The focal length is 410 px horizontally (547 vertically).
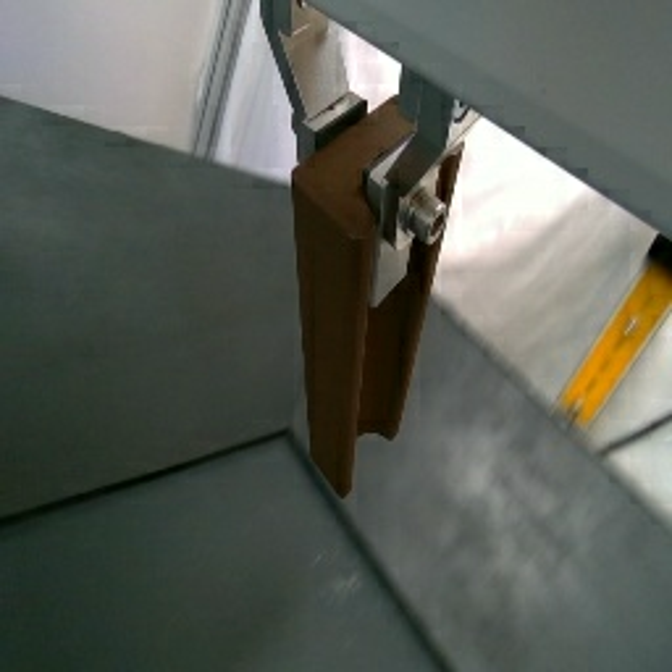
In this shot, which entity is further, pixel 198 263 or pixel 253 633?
pixel 198 263

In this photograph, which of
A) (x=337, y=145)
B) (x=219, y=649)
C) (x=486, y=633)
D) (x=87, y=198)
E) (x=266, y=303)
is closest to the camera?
(x=337, y=145)

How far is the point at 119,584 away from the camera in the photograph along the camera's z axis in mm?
267

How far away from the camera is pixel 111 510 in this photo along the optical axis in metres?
0.298

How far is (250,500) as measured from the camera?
1.192 feet

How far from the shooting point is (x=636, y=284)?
1.318 feet

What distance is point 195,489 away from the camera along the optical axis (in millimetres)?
345

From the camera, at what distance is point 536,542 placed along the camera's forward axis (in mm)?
356

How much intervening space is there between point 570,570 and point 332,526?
206 mm

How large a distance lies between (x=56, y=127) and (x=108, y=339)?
0.119 metres

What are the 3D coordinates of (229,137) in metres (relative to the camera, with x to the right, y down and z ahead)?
(-0.206, -0.316, 0.858)

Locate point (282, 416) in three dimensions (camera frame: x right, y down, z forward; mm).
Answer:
(-48, 61, 433)

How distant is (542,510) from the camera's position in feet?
1.198

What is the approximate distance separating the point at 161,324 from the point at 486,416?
311 millimetres

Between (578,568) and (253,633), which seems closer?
(253,633)

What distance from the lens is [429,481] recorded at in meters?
0.391

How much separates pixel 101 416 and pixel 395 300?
241 mm

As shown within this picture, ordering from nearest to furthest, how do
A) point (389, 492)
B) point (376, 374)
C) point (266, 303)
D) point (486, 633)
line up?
point (376, 374)
point (486, 633)
point (389, 492)
point (266, 303)

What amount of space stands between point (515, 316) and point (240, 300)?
325mm

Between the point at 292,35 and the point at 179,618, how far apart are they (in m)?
0.272

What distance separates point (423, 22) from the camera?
7.4 centimetres

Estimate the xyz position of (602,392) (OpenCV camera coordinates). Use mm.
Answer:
(282, 41, 420)

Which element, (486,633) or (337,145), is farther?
(486,633)
